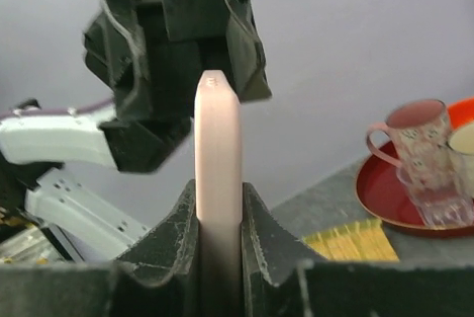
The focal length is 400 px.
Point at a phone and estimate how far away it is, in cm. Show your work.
Position in the image: (217, 127)
Opposite edges: (196, 205), (242, 205)
Size in the image = 242 - 196 = 46 px
True size ≈ 1.2 cm
Depth = focal length · true size / size in the image = 400 · 1.2 / 46 = 10.4 cm
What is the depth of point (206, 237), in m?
0.101
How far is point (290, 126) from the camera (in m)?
0.838
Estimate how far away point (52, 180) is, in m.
0.525
